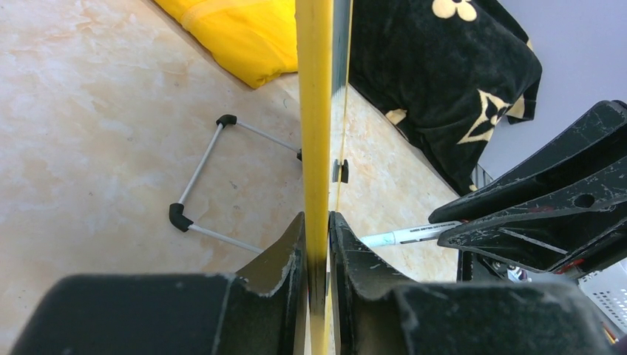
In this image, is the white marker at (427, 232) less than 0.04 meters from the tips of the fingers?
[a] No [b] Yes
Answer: [a]
